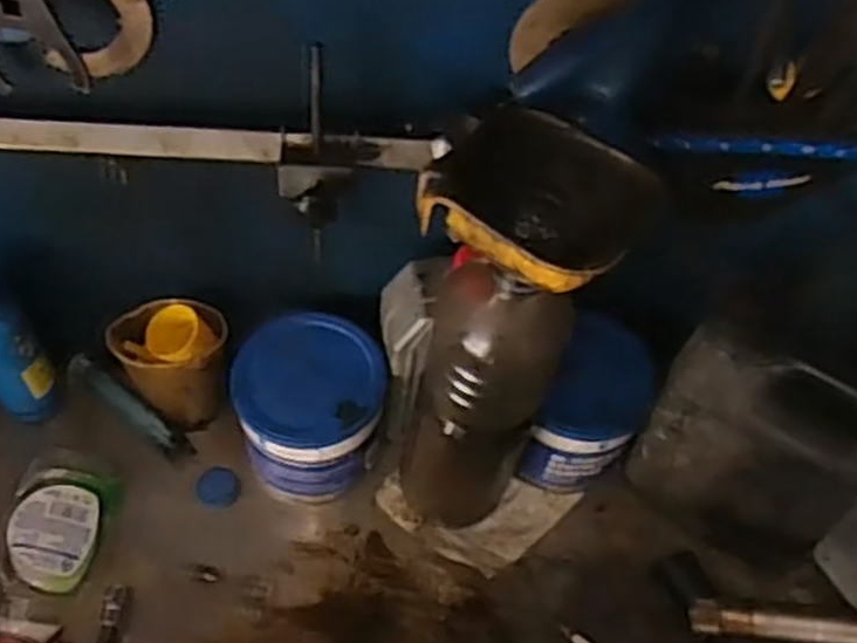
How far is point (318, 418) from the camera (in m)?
0.62
